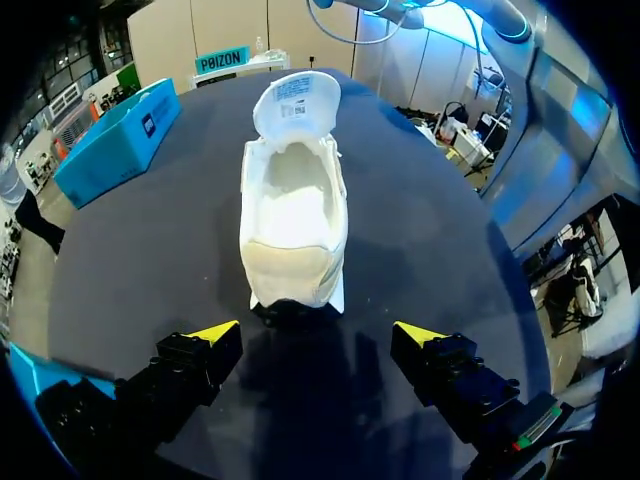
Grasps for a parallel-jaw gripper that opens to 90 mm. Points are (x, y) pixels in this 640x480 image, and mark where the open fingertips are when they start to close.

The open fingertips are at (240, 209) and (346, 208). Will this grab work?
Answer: Yes

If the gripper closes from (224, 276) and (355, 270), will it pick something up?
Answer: No

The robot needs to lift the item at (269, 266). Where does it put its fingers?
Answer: [[240, 210], [347, 212]]

